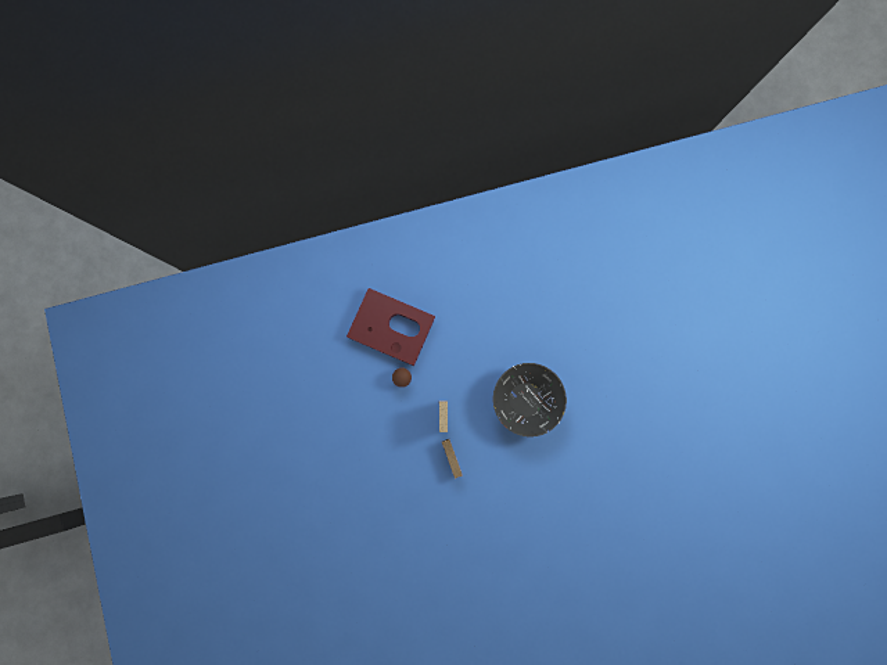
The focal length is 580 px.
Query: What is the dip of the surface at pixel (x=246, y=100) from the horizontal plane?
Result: 90 degrees
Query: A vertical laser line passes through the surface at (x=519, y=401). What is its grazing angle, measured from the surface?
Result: 89 degrees
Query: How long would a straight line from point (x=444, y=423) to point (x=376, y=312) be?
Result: 10.5 in
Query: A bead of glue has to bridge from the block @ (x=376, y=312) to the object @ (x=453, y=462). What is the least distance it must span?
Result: 6.4 in
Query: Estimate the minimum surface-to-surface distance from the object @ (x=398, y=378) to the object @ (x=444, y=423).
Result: 2.7 in
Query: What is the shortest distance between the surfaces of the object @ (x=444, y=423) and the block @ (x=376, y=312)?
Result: 3.5 in
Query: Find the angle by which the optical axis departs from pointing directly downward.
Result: 7 degrees
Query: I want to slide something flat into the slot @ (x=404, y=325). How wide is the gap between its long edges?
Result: 1.4 in
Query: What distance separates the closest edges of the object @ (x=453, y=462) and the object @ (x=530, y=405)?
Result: 4.2 in
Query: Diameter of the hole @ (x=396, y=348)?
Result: 0.8 in
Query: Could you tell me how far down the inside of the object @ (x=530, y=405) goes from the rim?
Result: 1.9 in
